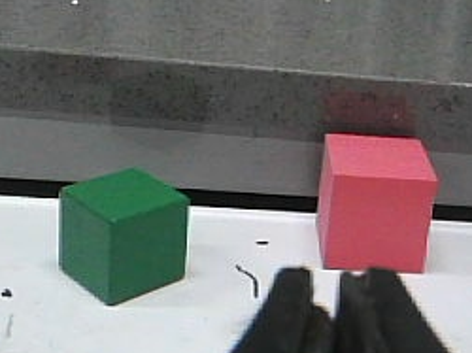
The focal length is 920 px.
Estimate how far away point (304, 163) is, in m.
0.587
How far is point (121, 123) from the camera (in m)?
0.563
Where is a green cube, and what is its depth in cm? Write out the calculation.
Location: (125, 221)
Opposite edges: (123, 170), (123, 299)
Span in pixels = 299 - 170 = 129 px
Real span: about 6.8 cm
Distance = focal length * real span / span in pixels = 920 * 6.8 / 129 = 48.5 cm
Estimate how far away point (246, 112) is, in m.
0.563
